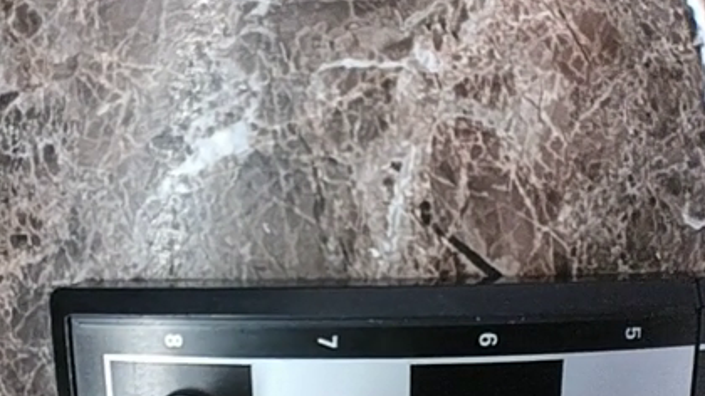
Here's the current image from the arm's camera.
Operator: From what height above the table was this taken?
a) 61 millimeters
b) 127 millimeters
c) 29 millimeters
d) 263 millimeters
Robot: b)
